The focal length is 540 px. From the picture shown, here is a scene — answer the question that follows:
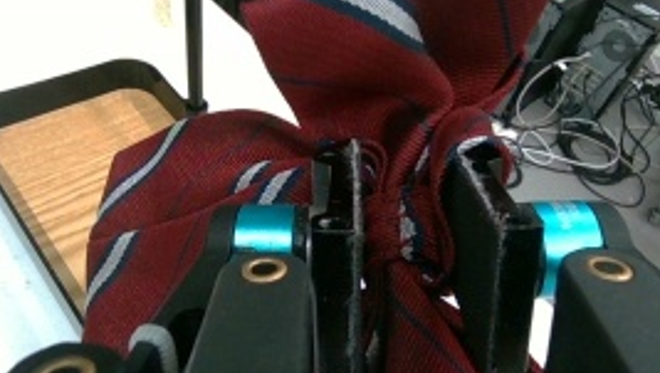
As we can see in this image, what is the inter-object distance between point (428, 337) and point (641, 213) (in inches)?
58.63

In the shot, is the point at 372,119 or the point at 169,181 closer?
the point at 372,119

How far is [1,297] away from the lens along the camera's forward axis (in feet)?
0.77

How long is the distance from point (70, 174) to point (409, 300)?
23.0 centimetres

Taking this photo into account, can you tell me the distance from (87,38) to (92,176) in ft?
0.44

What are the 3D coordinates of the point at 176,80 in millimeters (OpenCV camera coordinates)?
(-98, -69, 347)

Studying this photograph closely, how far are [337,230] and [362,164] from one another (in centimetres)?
2.4

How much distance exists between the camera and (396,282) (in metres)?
0.10

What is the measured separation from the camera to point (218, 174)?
13.6 centimetres

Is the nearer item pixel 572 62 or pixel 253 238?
pixel 253 238

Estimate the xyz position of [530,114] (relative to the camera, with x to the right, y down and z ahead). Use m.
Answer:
(0.572, -0.205, 1.508)

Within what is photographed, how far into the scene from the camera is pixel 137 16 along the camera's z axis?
38.6 cm

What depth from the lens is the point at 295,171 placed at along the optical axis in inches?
4.92

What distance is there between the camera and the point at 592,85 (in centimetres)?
145.1

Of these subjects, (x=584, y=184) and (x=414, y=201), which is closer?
(x=414, y=201)

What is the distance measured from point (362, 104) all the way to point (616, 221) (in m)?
0.05

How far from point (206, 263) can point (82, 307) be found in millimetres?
163

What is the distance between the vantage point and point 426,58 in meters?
0.10

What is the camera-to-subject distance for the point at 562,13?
49.24 inches

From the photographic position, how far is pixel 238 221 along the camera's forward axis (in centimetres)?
8.3

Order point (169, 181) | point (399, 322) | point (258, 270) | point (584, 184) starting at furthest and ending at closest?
point (584, 184) > point (169, 181) > point (399, 322) > point (258, 270)

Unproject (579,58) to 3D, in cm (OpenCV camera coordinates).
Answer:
(67.0, -34.5, 140.4)

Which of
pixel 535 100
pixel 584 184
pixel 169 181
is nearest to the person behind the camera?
pixel 169 181
